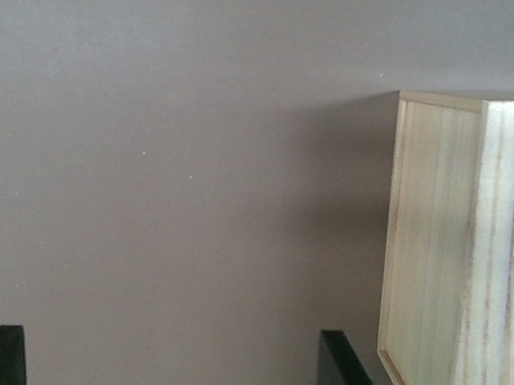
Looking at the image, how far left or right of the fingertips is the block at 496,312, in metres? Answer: Right: 0.259 metres.
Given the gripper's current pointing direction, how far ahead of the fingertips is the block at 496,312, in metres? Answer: ~0.251 metres.
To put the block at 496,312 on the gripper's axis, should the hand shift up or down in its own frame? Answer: Down.
